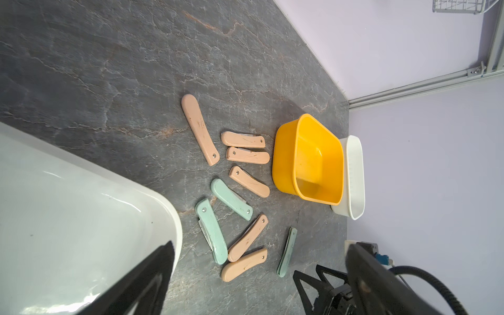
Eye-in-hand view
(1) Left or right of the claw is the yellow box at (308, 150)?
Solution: Right
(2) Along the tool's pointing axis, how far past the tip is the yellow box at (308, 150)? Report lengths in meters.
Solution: 0.378 m
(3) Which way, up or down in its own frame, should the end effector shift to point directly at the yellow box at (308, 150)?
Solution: Down
